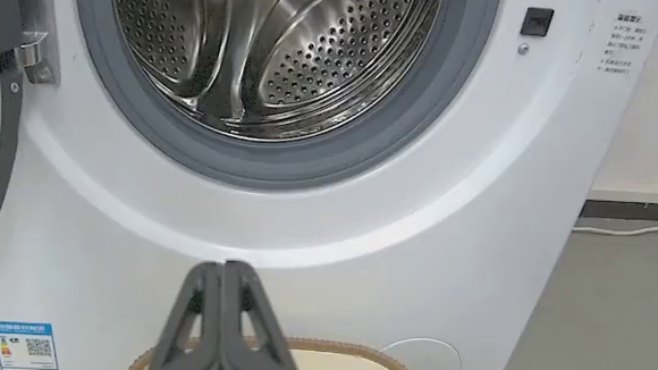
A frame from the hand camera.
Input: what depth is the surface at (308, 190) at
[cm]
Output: 54.1 centimeters
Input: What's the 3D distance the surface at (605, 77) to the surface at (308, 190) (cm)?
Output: 26.7 centimeters
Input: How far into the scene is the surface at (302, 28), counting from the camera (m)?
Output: 0.831 meters
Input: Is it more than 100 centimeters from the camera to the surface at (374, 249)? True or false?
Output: false
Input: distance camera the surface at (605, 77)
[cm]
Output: 50.9 centimeters
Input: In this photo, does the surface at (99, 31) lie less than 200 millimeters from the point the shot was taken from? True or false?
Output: false
